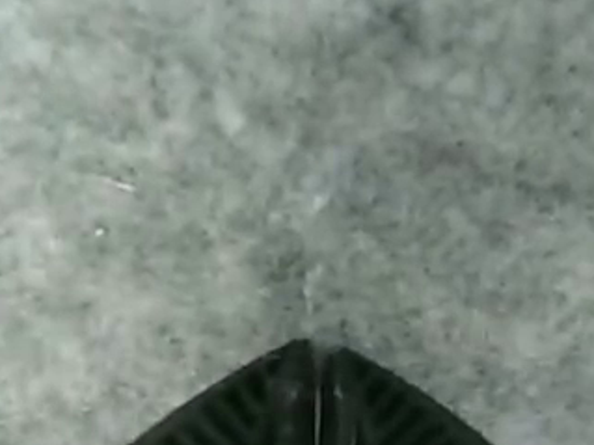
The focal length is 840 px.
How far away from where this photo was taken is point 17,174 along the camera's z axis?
4.52 inches

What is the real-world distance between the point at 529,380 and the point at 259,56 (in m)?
0.060

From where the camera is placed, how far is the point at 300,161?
110 millimetres

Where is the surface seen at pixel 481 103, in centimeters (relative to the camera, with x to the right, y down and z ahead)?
(2.3, -1.5, 10.5)

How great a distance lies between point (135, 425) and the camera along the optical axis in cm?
12.9

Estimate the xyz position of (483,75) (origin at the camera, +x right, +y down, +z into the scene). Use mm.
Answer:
(23, -18, 104)

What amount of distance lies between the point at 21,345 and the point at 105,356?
0.012 m

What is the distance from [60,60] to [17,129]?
0.011 metres

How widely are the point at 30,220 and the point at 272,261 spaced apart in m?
0.033

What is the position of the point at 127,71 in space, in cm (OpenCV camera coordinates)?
(-2.1, -1.9, 10.8)

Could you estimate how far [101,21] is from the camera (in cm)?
10.6

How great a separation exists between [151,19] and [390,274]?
0.045 metres

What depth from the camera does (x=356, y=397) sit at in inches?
4.29

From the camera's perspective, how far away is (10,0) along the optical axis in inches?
4.18

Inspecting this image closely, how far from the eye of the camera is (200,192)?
4.46 inches

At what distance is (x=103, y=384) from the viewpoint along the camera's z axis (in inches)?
4.97

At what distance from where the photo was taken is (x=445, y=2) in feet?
0.331

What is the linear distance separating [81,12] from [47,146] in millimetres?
18

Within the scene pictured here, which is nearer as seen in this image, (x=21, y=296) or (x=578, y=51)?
(x=578, y=51)
